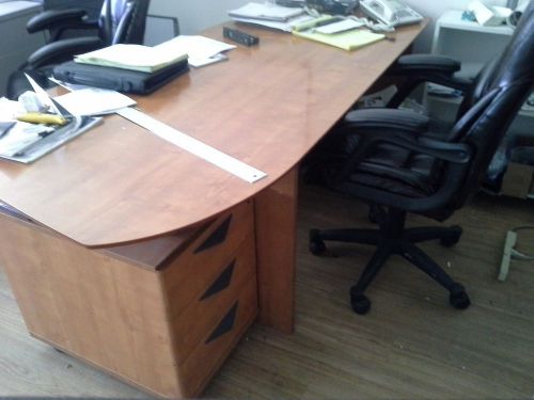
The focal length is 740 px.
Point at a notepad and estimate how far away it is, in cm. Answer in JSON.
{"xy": [131, 58], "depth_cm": 230.0}
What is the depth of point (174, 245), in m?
1.870
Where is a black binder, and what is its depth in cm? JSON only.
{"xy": [119, 77], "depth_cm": 222.2}
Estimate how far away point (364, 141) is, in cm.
213.4
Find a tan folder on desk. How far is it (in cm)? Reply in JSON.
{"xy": [343, 38], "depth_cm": 269.3}
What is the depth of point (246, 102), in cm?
219.4
